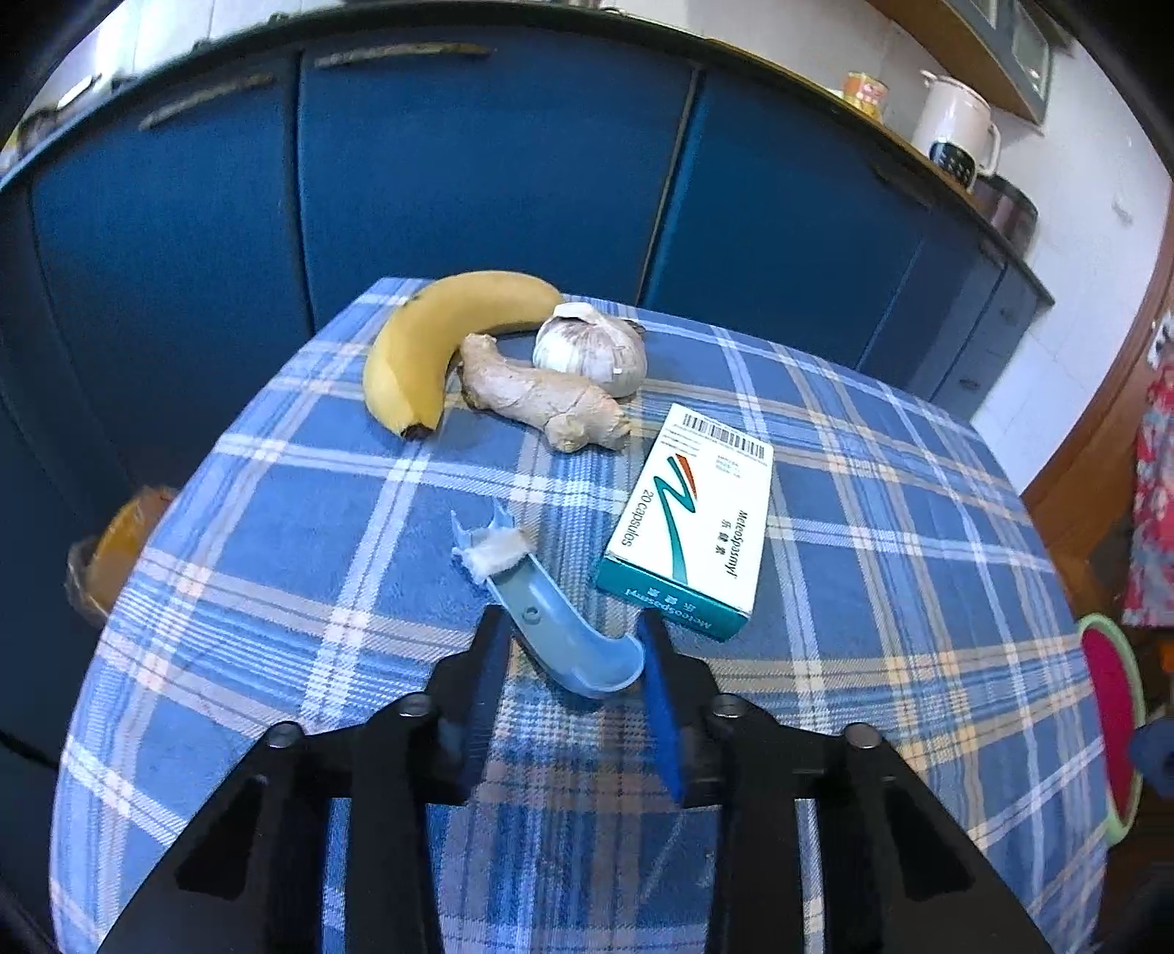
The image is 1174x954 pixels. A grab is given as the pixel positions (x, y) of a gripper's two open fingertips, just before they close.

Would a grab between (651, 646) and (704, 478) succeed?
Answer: No

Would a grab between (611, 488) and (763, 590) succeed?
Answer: Yes

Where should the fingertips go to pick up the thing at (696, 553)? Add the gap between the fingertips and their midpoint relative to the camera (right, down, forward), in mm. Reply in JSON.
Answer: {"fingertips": [[607, 478], [776, 550]], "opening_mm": 72, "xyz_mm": [44, 5, 168]}

